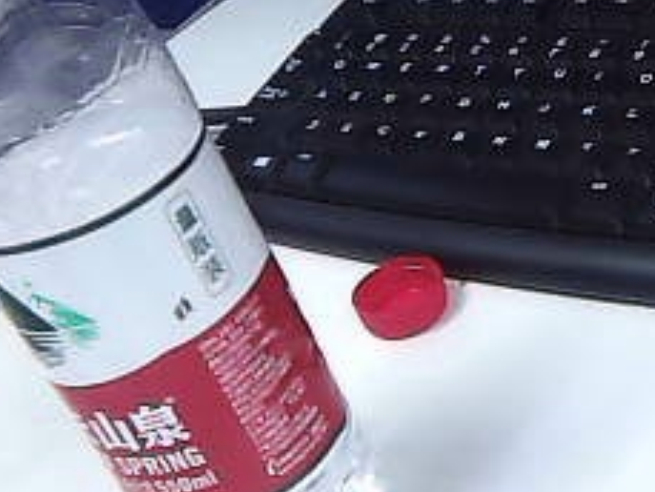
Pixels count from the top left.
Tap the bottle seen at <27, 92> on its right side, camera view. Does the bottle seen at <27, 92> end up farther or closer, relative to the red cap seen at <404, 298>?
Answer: farther
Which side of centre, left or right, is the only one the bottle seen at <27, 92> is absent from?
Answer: right
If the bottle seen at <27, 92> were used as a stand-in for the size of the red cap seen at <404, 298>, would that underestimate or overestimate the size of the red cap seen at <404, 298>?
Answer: overestimate
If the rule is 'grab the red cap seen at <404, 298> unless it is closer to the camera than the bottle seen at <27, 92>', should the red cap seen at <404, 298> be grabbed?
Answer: yes
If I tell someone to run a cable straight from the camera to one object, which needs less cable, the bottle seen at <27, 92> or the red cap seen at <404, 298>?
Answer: the bottle
